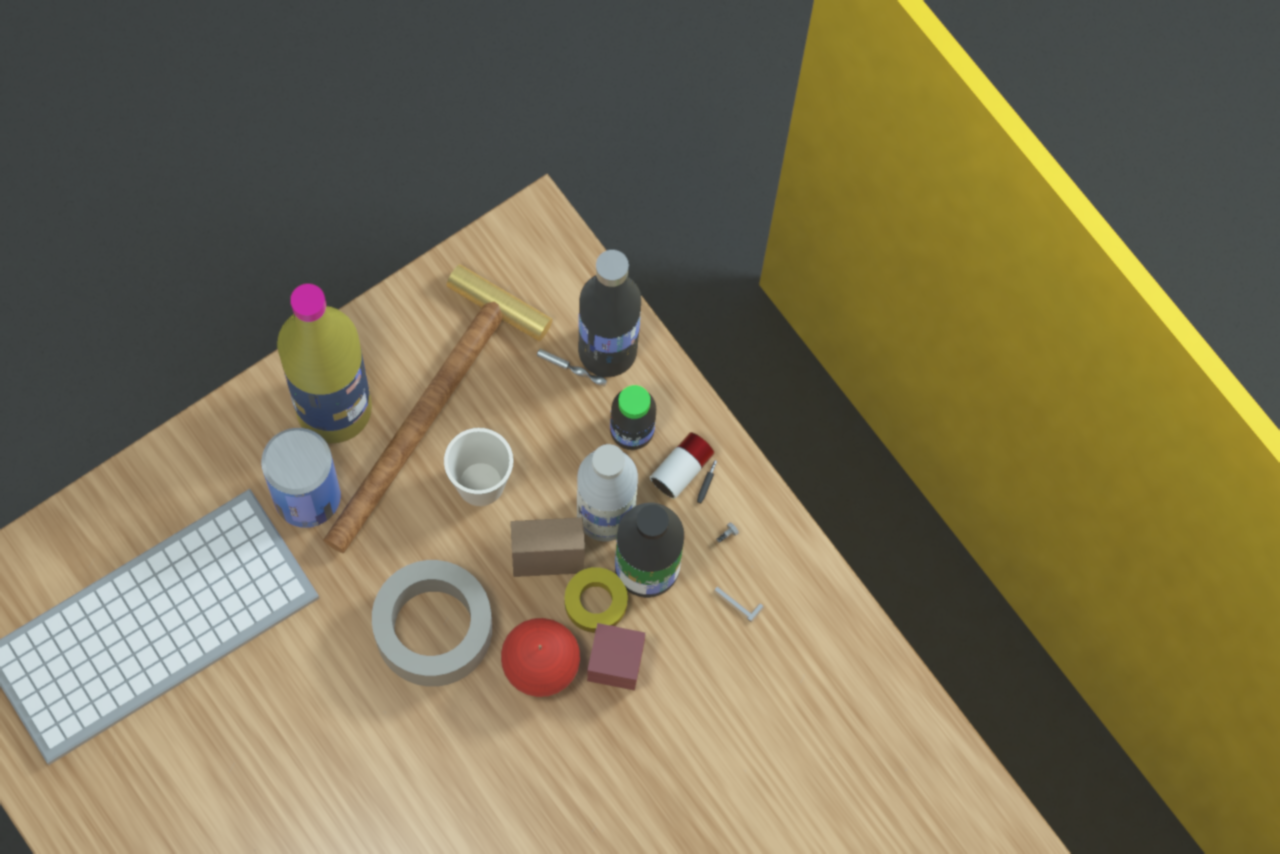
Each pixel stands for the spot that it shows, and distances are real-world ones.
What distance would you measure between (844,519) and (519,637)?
1.09 meters

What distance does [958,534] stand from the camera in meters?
3.60

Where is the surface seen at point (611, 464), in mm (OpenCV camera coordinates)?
(-26, 35, 2537)

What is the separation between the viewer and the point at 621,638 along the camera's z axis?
103.09 inches

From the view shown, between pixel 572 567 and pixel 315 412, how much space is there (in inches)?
11.42

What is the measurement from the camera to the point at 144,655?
2631 millimetres

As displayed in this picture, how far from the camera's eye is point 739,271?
3.73 metres

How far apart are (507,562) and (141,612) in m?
0.36

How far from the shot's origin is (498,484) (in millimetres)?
2633

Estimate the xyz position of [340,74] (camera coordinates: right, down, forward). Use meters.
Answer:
(-0.416, -0.489, 3.800)

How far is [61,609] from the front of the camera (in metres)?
2.65

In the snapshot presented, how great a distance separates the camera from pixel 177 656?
2631 mm

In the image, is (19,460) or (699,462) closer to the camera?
(699,462)

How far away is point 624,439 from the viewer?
2699mm

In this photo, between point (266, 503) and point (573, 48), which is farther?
point (573, 48)

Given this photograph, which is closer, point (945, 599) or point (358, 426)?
point (358, 426)

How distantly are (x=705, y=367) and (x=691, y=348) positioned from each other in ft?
0.11
